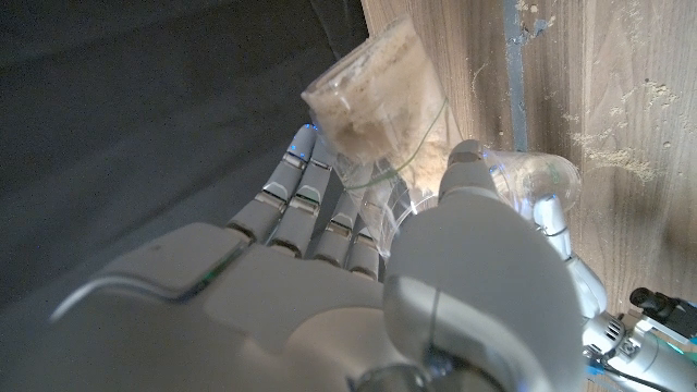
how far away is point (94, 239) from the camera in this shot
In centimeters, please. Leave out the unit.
31.4
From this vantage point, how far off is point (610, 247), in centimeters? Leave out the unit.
36.3
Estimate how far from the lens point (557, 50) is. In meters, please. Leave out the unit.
0.307
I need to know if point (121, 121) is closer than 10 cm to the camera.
No
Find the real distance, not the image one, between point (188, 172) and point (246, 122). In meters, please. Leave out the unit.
0.115
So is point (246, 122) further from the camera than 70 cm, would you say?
No
